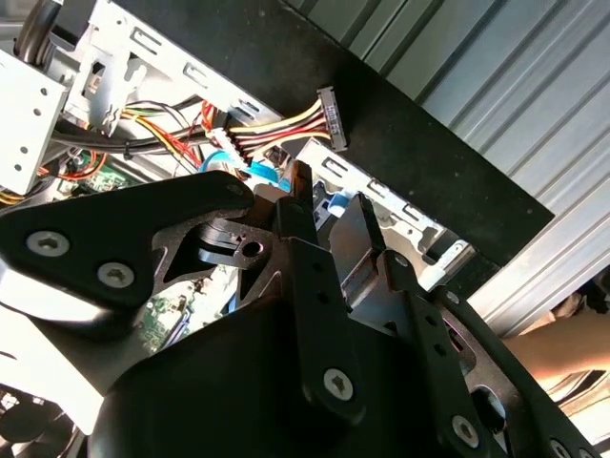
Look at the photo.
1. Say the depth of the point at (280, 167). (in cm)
Approx. 24.2 centimeters
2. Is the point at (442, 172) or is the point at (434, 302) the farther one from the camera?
The point at (442, 172)
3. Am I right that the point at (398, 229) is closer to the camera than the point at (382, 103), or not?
No
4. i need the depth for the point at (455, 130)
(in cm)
Approx. 34.3 centimeters
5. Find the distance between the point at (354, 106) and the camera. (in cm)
Approx. 15.4 centimeters
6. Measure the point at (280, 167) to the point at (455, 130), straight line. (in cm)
Approx. 19.0 centimeters
